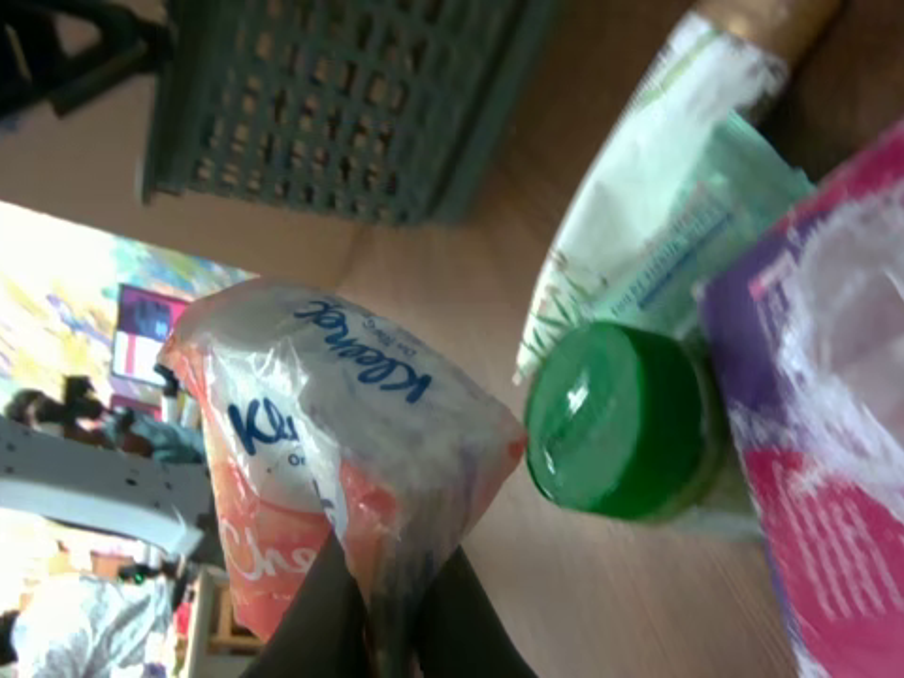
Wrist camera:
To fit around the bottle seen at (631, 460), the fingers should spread 7.1 centimetres.
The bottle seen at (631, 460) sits 18.0 centimetres from the camera.
